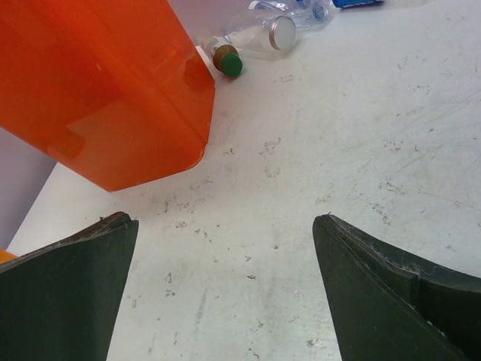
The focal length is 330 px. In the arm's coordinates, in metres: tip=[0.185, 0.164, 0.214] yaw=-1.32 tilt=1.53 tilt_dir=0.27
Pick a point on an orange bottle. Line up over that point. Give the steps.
Orange bottle: at (80, 71)
Going straight down, the gripper lands at: (337, 324)
Error right in the image ≈ -0.195 m
Error up in the image ≈ 0.257 m
Image right, in the arm's axes = (cos(yaw), sin(yaw)) = (cos(-1.32), sin(-1.32)) = (0.248, -0.969)
Image up, in the arm's axes = (-sin(yaw), cos(yaw)) = (0.969, 0.248)
Move = error right * image right + error up * image up = -0.195 * (0.248, -0.969) + 0.257 * (0.969, 0.248) = (0.201, 0.253) m
Goal = tip + move = (0.185, 0.164) + (0.201, 0.253) = (0.386, 0.417) m
Distance to move = sqrt(0.201^2 + 0.253^2) = 0.323 m
Lined up already (within 0.02 m)? 0.323 >= 0.02, so no
